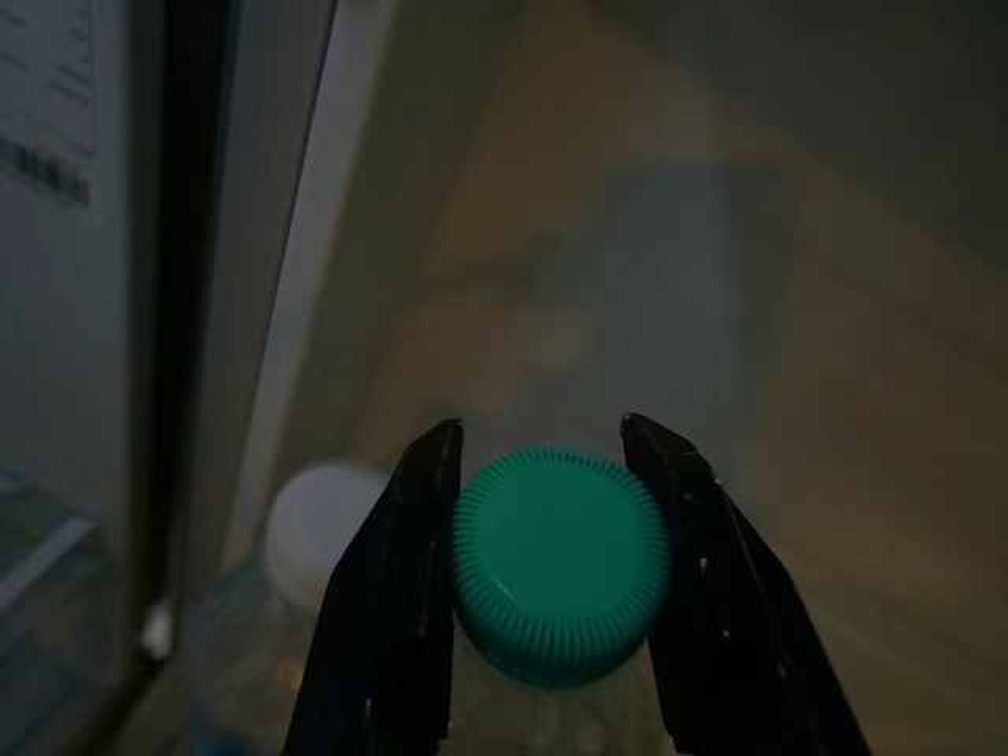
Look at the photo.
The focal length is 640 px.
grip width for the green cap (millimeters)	26
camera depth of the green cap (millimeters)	79
